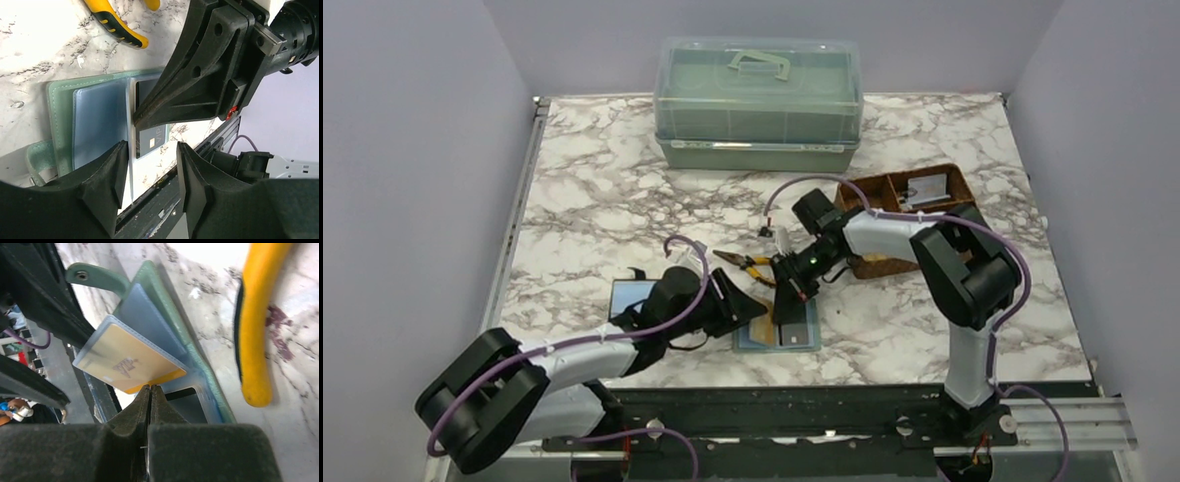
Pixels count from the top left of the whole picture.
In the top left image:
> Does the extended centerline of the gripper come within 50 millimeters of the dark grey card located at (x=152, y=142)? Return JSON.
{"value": false}
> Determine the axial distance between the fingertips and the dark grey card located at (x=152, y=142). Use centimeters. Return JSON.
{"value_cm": 5.1}
